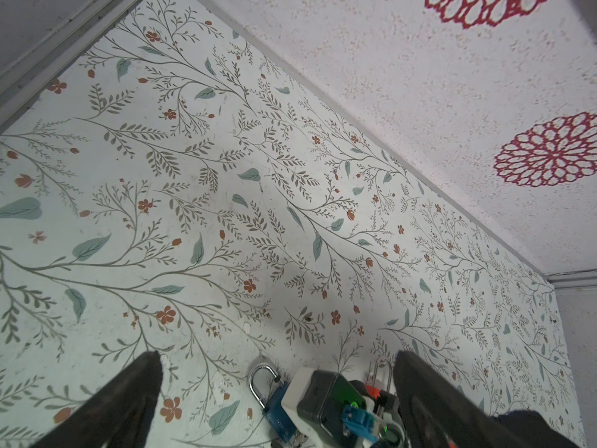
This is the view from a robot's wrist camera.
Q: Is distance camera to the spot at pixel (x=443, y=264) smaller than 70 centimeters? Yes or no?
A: Yes.
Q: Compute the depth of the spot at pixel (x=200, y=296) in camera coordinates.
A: I'd estimate 25.5 centimeters.
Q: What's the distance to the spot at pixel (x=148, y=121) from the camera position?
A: Around 27.5 centimeters.
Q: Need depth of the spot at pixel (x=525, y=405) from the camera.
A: Approximately 52.0 centimeters.
